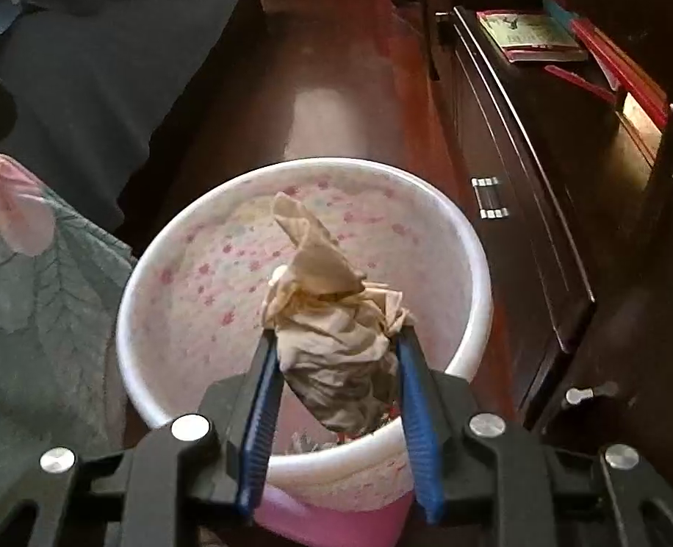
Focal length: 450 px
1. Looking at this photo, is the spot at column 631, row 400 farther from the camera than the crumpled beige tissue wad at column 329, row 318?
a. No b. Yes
b
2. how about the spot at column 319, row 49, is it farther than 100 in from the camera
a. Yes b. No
b
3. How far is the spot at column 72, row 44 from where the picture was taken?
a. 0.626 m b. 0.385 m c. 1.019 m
a
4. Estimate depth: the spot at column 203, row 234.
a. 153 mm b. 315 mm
b
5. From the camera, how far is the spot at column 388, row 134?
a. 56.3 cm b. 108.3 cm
b
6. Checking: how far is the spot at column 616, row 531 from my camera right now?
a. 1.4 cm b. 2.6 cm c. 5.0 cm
c
